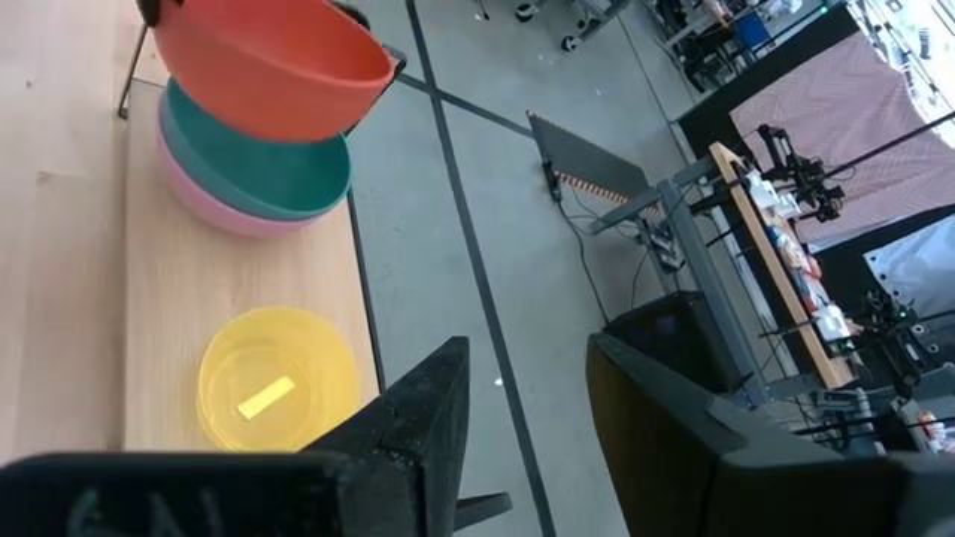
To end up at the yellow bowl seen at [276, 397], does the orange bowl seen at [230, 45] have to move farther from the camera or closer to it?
farther
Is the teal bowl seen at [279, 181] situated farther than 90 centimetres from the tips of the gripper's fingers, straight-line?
no
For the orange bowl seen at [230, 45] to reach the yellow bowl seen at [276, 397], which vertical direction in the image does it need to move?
down
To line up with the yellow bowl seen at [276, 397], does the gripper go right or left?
left
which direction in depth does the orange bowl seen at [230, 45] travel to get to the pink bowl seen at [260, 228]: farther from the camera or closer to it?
farther
